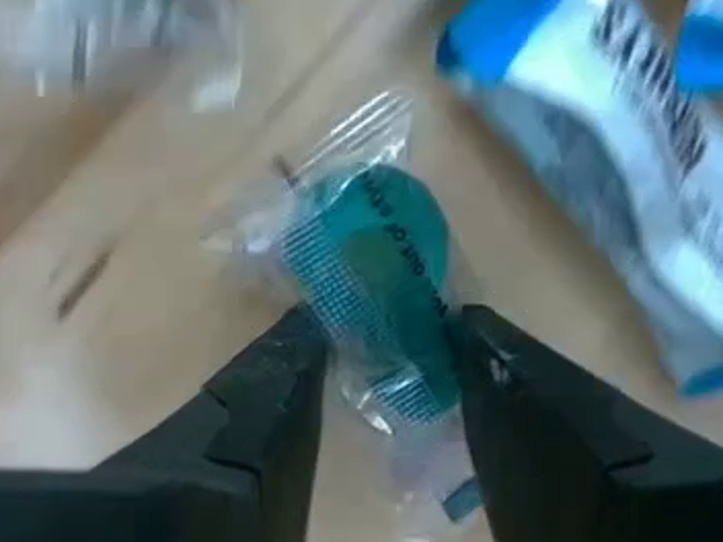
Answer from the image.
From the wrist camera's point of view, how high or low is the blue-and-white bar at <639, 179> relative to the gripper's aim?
2.9 cm up
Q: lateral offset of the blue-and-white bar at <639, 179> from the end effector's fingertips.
3.3 cm to the right
